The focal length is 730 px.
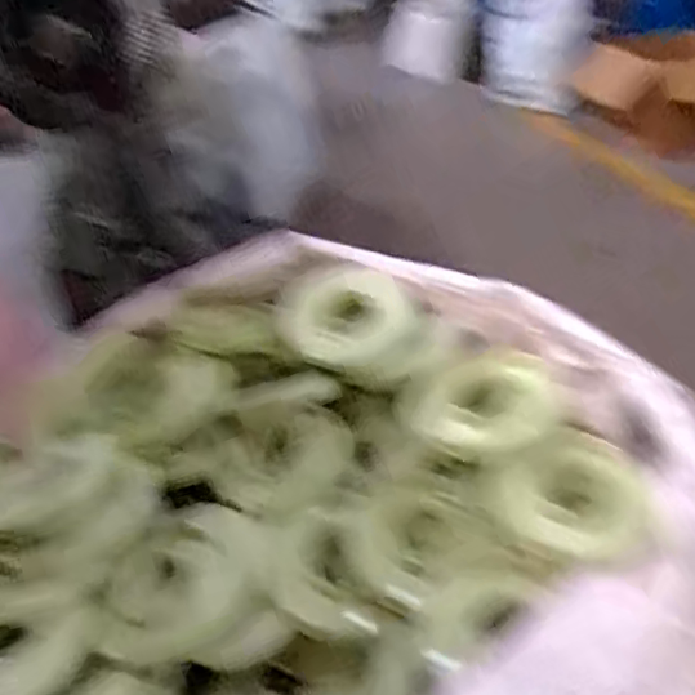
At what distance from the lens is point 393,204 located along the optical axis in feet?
6.76

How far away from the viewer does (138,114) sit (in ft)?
4.81

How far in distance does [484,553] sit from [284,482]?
0.672 feet

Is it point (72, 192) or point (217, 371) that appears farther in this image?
point (72, 192)

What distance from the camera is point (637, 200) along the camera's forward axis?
6.289ft

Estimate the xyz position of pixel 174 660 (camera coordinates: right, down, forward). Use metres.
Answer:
(-0.142, 0.258, 0.609)

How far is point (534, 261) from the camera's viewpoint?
2145 mm

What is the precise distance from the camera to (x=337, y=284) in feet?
2.53

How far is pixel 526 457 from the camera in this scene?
621 mm

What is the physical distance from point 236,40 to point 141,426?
4.419 ft

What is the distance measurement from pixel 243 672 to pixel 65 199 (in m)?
1.31

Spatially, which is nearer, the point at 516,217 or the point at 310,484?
the point at 310,484

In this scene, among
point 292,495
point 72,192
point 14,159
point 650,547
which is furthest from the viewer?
point 72,192

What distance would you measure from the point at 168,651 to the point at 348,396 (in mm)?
279

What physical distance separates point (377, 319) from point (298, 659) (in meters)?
0.33

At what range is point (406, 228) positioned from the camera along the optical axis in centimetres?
207.3

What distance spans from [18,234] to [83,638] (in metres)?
1.33

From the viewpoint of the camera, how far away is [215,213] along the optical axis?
6.019 ft

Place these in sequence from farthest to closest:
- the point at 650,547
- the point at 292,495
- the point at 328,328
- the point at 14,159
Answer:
1. the point at 14,159
2. the point at 328,328
3. the point at 292,495
4. the point at 650,547

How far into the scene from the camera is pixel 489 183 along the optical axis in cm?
208.0

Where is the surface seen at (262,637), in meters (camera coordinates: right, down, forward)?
(-0.071, 0.240, 0.614)

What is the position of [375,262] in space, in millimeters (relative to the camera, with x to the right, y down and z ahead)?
(30, -91, 778)
